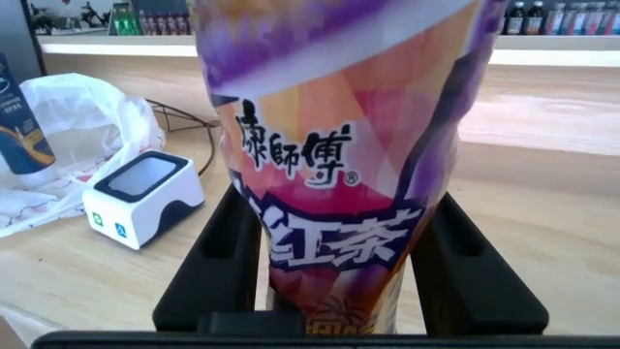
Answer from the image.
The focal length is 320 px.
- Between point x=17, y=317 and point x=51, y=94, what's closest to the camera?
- Point x=17, y=317.
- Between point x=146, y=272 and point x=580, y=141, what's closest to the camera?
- Point x=146, y=272.
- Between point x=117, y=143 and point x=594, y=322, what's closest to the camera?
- Point x=594, y=322.
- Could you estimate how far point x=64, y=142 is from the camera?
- 57.1 centimeters.
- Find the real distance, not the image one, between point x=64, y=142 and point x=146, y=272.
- 39.0 centimeters.
